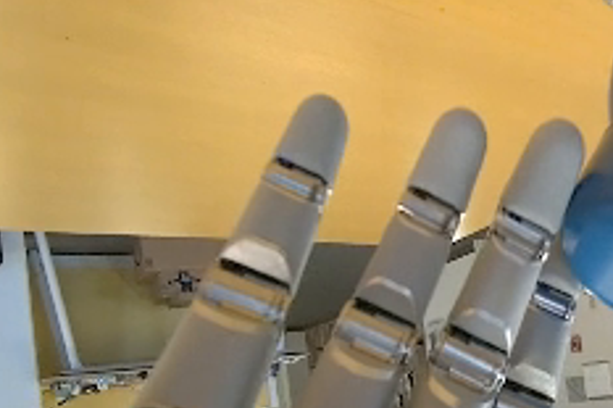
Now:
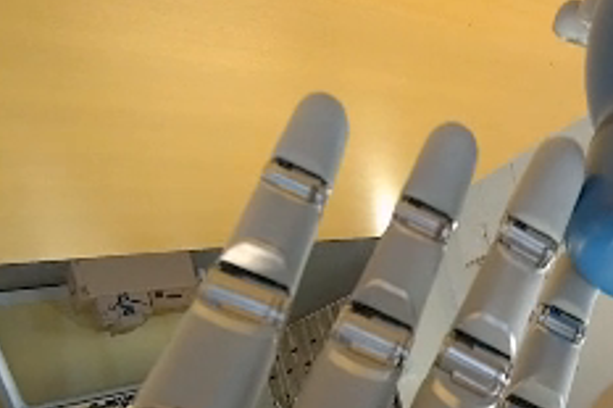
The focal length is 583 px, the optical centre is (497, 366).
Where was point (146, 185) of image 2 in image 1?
[217, 174]
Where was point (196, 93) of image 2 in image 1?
[275, 93]
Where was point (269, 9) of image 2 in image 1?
[354, 20]
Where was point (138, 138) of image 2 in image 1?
[216, 129]
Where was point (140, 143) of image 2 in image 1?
[217, 134]
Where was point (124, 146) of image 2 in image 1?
[202, 135]
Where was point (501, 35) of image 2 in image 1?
[577, 65]
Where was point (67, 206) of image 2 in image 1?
[142, 186]
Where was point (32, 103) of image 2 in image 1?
[123, 88]
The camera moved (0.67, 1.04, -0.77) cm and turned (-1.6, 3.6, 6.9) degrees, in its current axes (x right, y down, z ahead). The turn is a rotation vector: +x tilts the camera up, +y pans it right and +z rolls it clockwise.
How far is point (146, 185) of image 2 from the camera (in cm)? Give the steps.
Match in image 1: (217, 174)
Lens distortion: small, but non-square pixels can throw off triangulation
Depth by eye ~ 102.9 cm
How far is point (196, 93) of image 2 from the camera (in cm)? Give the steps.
Match in image 1: (275, 93)
Lens distortion: small, but non-square pixels can throw off triangulation
Depth by eye ~ 78.9 cm
